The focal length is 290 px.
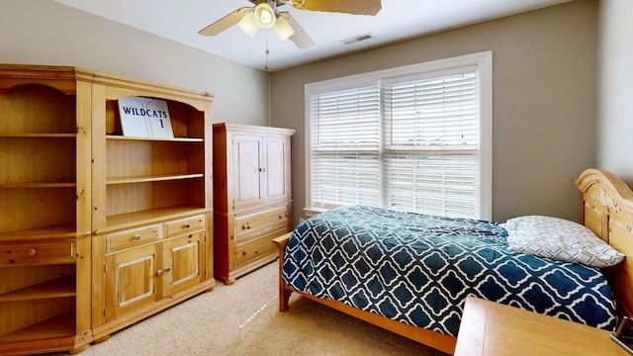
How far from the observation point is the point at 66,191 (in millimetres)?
2355

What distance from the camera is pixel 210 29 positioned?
1.98m

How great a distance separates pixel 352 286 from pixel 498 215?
163 centimetres

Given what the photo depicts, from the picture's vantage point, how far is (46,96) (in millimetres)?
2238

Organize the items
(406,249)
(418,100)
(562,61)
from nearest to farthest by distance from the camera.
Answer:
(406,249) < (562,61) < (418,100)

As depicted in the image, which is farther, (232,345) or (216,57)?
(216,57)

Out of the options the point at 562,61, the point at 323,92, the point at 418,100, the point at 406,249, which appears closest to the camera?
the point at 406,249

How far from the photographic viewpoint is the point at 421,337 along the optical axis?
5.98 ft

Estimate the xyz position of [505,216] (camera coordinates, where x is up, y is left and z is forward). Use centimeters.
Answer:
(-35, -176, 267)

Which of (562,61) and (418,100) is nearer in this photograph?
(562,61)

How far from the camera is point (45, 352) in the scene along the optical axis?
6.49ft

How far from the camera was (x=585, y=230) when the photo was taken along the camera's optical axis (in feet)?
5.93

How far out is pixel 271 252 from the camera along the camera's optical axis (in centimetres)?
365

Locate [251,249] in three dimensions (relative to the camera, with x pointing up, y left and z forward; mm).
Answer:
(-837, 756, 3357)

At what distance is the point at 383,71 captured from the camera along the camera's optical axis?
3.26 meters

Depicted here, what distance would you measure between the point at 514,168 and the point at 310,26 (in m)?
2.31

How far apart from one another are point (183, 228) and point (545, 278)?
2.70m

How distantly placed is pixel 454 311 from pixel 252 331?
4.82ft

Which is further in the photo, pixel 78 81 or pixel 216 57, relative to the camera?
pixel 216 57

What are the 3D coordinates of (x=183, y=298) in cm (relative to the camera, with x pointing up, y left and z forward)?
(-111, 123, 265)

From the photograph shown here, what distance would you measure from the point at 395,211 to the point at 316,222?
1.05 metres

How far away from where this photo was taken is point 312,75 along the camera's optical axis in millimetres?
3836

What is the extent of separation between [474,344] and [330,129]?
305 centimetres
